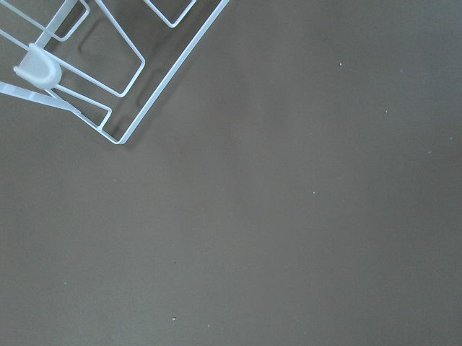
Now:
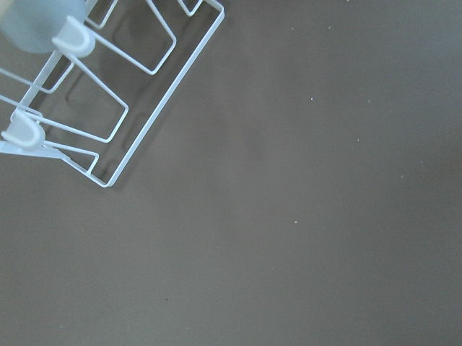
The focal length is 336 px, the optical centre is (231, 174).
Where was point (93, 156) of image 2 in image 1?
[106, 111]
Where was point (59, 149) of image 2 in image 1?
[70, 101]
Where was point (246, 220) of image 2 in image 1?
[262, 187]
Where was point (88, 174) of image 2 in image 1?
[99, 129]
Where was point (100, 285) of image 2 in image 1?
[106, 243]
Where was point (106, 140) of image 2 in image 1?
[120, 94]
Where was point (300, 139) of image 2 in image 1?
[326, 106]
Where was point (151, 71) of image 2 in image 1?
[172, 24]
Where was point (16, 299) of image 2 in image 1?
[18, 252]
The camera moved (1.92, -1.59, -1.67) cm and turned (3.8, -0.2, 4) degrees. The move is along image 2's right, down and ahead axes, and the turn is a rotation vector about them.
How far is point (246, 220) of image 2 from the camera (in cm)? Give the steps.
In image 1: (262, 187)
Lens distortion: small
With the camera's turn undone = (262, 187) rotated by (-3.8, 0.2, -4) degrees = (265, 207)
Parallax in x = 265 - 246 = 19 px
Pixels from centre = 265 - 231 = 34 px
Depth = (focal length × move right - pixels from centre × move ahead) / parallax = (336 × 1.92 - 34 × (-1.67)) / 19 = (645.12 - (-56.78)) / 19 = 701.9 / 19 = 36.9 cm
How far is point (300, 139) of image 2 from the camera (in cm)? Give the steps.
In image 1: (326, 106)
Lens distortion: small
With the camera's turn undone = (326, 106) rotated by (-3.8, 0.2, -4) degrees = (322, 122)
Parallax in x = 322 - 300 = 22 px
Pixels from centre = 322 - 231 = 91 px
Depth = (focal length × move right - pixels from centre × move ahead) / parallax = (336 × 1.92 - 91 × (-1.67)) / 22 = (645.12 - (-151.97)) / 22 = 797.09 / 22 = 36.2 cm
